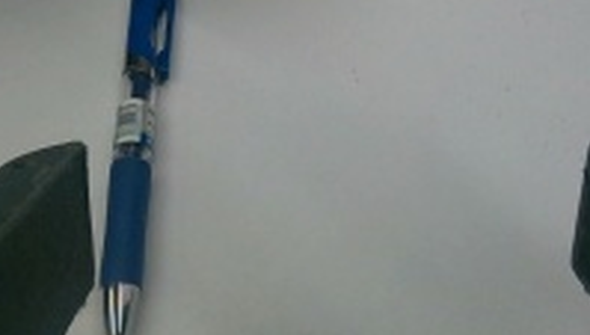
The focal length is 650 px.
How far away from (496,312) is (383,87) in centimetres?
7.7

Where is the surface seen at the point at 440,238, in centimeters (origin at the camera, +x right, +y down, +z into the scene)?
(3.8, 1.9, 17.3)

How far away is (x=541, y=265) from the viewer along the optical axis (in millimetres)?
167

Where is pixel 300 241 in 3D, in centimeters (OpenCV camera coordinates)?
(0.1, 2.0, 17.6)

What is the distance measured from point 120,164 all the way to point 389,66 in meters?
0.090

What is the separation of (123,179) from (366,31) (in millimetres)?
95

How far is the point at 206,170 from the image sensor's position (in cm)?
19.0

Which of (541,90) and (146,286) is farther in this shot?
(541,90)

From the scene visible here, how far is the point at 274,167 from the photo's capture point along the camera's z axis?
0.189 meters

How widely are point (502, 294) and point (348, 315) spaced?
0.039m

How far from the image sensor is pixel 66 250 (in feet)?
0.274

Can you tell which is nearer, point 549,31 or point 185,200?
point 185,200

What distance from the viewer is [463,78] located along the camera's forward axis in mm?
202

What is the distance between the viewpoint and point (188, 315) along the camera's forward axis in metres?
0.166

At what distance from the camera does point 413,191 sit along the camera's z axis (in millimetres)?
181

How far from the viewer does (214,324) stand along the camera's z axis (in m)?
0.165

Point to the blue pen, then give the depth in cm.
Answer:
(137, 152), 18.6 cm
